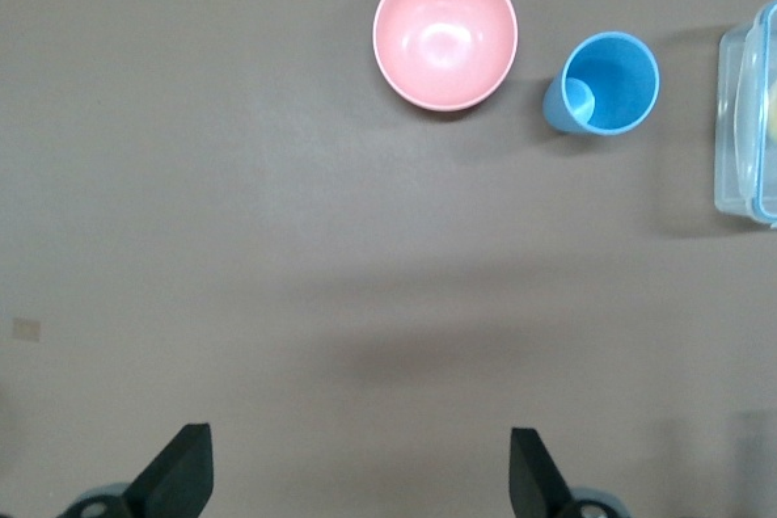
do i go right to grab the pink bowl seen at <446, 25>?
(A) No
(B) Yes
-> (B) Yes
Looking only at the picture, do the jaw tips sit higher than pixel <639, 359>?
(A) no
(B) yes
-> (A) no
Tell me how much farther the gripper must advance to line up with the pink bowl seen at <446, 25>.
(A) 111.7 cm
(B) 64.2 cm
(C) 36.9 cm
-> (C) 36.9 cm
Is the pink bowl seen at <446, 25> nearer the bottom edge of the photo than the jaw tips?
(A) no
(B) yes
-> (A) no
